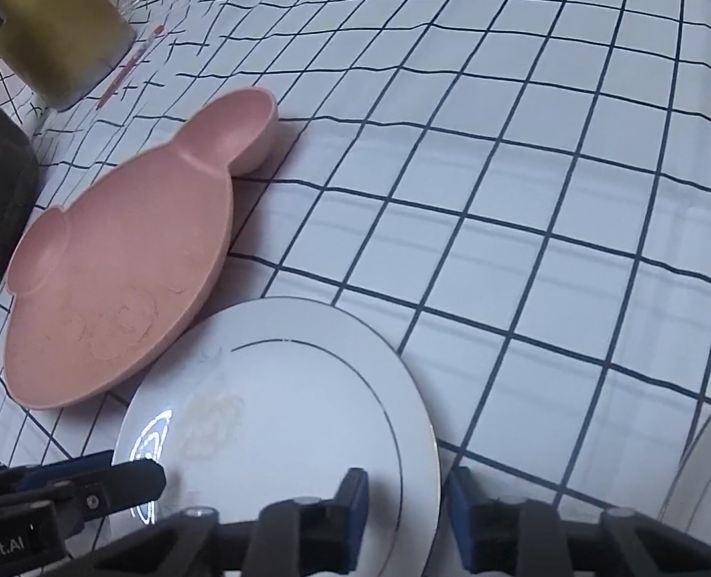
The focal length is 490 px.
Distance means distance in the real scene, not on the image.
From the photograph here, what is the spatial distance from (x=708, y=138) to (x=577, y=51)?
9.3cm

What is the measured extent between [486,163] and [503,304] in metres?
0.075

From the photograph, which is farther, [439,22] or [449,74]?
[439,22]

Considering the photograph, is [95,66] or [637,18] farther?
[95,66]

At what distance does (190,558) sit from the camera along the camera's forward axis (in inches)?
2.73

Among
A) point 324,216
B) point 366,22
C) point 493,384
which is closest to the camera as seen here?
point 493,384

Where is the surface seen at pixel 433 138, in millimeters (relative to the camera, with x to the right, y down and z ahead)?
(37, -77, 241)

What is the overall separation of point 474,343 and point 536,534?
11.2 centimetres

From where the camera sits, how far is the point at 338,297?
0.712 feet

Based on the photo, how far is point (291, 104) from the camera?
0.301 meters

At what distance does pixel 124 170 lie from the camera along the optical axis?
296mm

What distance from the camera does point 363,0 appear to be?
344 mm

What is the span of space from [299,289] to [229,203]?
5.3 cm

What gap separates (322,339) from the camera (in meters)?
0.198

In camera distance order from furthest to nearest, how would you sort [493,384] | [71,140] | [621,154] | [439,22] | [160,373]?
[71,140], [439,22], [160,373], [621,154], [493,384]

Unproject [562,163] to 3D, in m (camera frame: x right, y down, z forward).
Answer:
(0.092, -0.060, 0.207)

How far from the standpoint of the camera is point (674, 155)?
0.615ft

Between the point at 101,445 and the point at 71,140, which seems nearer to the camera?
the point at 101,445

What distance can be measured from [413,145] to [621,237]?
112mm

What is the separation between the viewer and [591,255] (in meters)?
0.181

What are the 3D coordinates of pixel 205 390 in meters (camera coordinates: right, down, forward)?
(-0.068, 0.044, 0.213)

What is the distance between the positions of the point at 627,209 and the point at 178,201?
239 millimetres

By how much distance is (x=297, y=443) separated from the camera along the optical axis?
18.6cm
